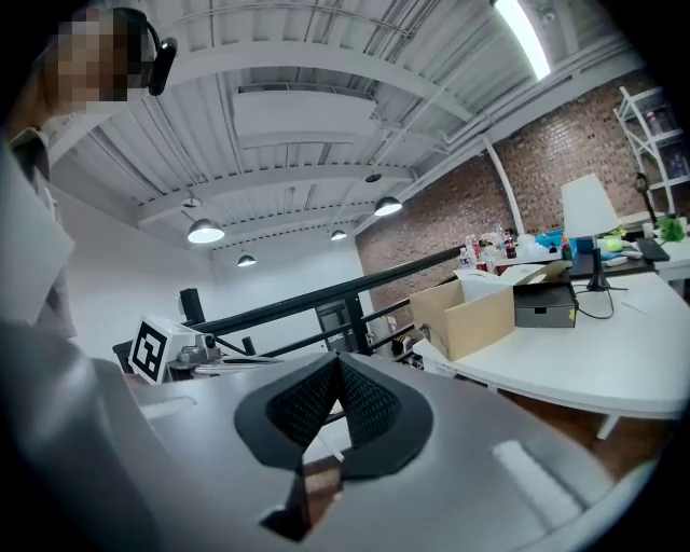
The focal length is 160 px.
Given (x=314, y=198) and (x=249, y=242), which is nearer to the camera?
(x=314, y=198)

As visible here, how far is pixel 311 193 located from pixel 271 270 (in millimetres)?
3007

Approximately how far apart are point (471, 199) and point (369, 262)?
409.5cm

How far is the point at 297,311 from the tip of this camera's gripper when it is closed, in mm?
716

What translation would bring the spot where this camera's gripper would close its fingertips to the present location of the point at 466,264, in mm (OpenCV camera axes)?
(836, -100, 816)

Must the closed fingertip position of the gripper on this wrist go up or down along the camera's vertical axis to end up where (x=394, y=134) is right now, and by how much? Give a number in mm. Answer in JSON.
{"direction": "up", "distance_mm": 2107}

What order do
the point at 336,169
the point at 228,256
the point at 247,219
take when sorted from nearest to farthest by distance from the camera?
the point at 336,169 < the point at 247,219 < the point at 228,256

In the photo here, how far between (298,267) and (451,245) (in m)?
4.662

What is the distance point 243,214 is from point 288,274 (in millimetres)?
2569

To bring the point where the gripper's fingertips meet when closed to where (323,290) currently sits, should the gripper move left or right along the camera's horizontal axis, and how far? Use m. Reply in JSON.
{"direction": "left", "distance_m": 0.079}

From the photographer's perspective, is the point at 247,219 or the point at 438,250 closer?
the point at 438,250

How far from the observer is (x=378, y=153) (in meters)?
2.654

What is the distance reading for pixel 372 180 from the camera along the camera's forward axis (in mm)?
2603

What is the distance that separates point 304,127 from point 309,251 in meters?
4.553

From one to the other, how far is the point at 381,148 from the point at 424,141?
76.8cm

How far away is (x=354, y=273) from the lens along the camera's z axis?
6.391 meters

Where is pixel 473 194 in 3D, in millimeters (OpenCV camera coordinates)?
(2441, -1417, 2339)

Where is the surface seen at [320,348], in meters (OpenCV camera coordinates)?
(-0.748, 2.894, 5.771)

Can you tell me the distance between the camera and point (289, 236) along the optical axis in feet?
18.548

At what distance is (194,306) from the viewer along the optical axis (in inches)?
56.33

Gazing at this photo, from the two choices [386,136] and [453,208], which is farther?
[453,208]

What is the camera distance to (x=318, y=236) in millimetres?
5999

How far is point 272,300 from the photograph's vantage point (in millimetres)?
5244

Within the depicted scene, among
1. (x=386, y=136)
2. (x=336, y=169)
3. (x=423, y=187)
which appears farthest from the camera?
(x=423, y=187)

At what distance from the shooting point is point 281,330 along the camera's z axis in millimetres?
5185

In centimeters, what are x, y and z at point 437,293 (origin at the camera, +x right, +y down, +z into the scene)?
(36.2, 8.3, 55.8)

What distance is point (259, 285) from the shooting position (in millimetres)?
5167
